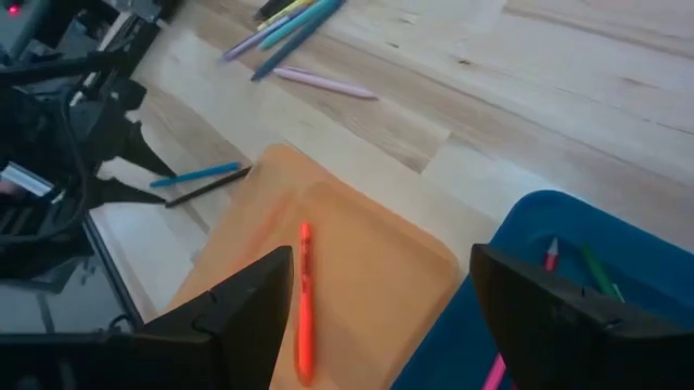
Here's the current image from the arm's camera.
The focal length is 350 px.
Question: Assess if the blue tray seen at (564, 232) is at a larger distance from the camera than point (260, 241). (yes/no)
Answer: no

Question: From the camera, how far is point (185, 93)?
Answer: 50.0 centimetres

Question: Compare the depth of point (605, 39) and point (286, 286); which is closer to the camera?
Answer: point (286, 286)

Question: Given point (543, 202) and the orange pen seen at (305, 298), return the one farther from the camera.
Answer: the orange pen seen at (305, 298)

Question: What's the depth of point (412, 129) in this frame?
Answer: 31.1 centimetres

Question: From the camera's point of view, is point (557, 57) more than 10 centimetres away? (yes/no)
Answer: yes

